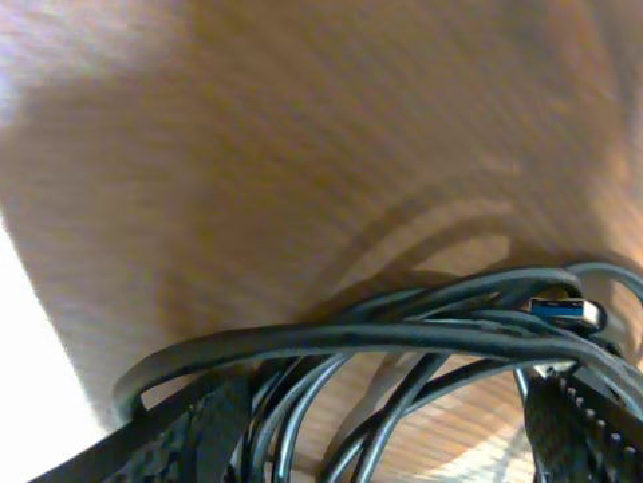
Q: How far across, left or right, is the blue-tipped plug at (561, 309) from the jaws?
(1) right: 1.9 in
(2) left: 1.9 in
A: (1) right: 1.9 in
Q: The blue-tipped plug at (561, 309) relative to the end effector axis, up/down, as seen from the wrist camera, in inches?
A: Up: 0.2 in.
Q: Depth of the blue-tipped plug at (561, 309) from the viewer?
(1) 2.3 in
(2) 4.6 in
A: (2) 4.6 in
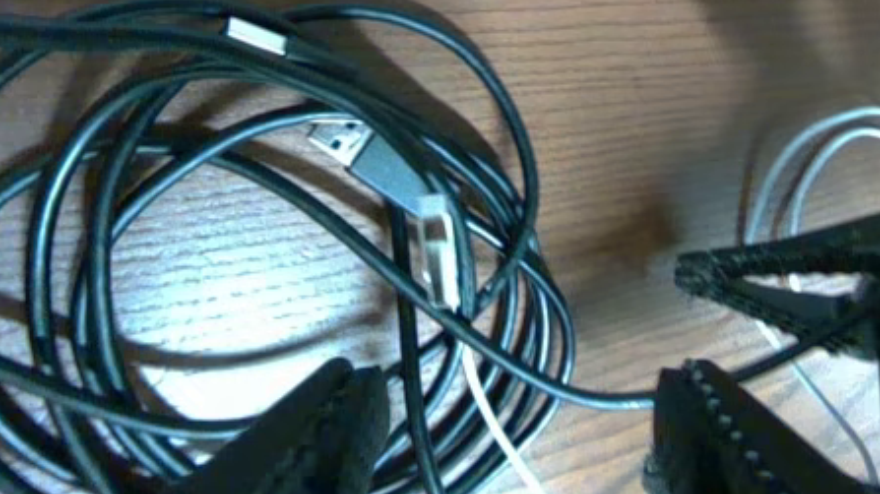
Q: How far across, left or right, is the round coil at (6, 209) from the jaws?
(1) right: 4.2 in
(2) left: 4.2 in
A: (2) left: 4.2 in
Q: The USB plug at (339, 136) relative to the end effector axis, up/down, as seen from the wrist camera, in inches?
A: Up: 0.3 in.
Q: Depth of the round coil at (6, 209) from the viewer?
(1) 7.5 in
(2) 5.2 in
A: (2) 5.2 in
